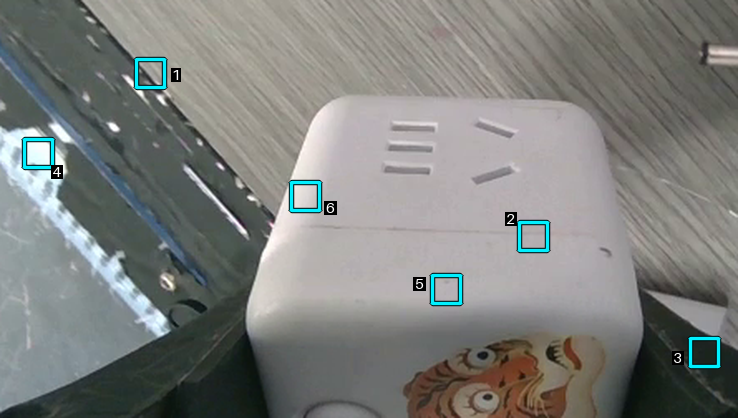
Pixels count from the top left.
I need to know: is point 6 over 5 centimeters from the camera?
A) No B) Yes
B
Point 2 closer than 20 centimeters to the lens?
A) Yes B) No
A
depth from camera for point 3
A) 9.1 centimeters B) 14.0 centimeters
A
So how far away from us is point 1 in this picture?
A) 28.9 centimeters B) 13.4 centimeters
A
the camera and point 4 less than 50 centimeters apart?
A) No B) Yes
B
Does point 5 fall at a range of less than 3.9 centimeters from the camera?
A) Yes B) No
B
